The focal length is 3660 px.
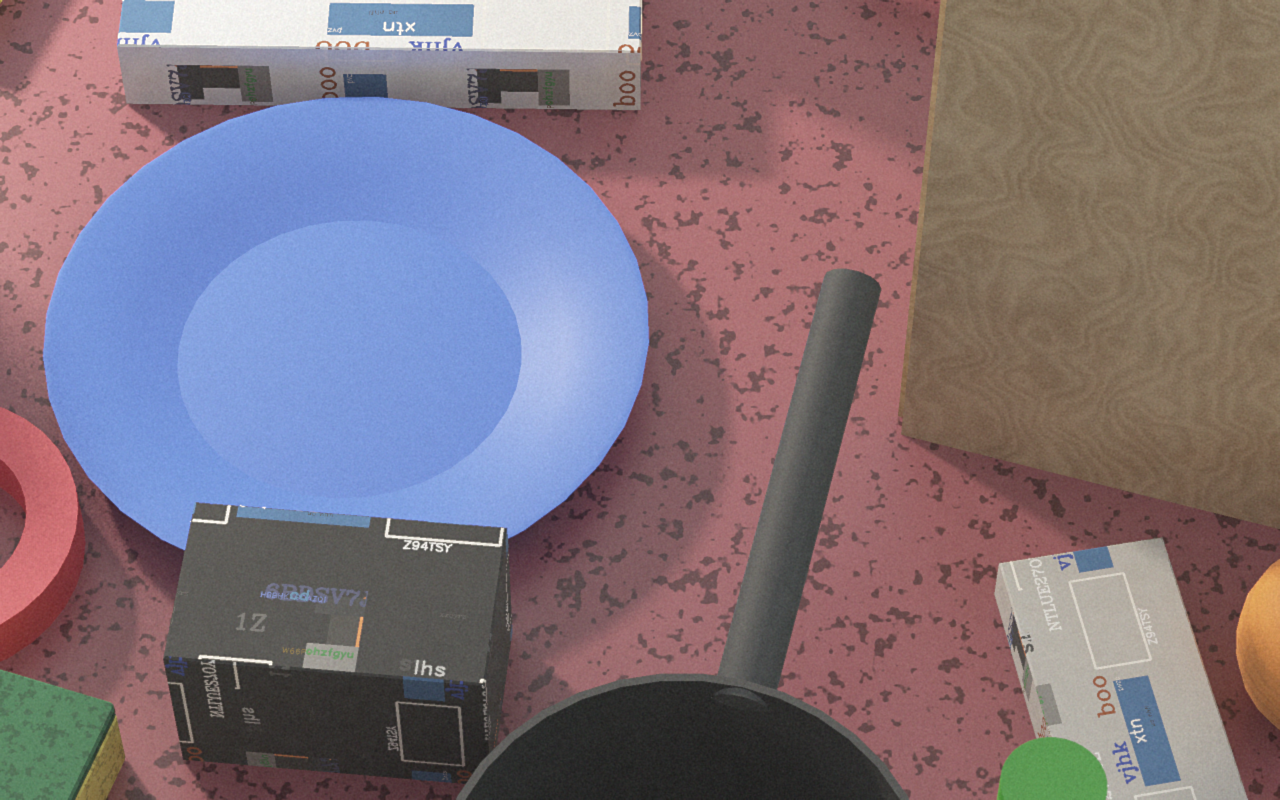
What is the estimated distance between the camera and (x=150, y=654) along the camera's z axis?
1399mm

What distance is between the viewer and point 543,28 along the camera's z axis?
153.3cm

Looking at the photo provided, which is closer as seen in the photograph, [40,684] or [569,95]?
[40,684]

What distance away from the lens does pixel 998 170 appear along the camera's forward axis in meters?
1.312

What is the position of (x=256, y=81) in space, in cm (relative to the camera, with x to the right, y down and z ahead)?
(-16.2, -13.4, 154.5)

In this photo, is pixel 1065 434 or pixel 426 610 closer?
pixel 426 610

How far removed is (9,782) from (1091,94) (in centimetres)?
45.8

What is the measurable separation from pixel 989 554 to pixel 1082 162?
196 mm

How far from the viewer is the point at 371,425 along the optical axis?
1.457 m

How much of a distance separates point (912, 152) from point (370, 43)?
232 mm

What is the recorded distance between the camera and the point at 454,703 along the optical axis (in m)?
1.319

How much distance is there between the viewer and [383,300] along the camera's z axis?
1493 millimetres

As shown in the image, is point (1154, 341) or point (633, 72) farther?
point (633, 72)

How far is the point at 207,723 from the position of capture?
1.348 metres

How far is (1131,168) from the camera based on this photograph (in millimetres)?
1290

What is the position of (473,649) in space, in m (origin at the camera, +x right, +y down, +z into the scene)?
(-0.060, 0.090, 1.315)

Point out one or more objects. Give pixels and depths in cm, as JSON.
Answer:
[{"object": "box", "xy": [339, 642], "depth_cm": 131.6}]
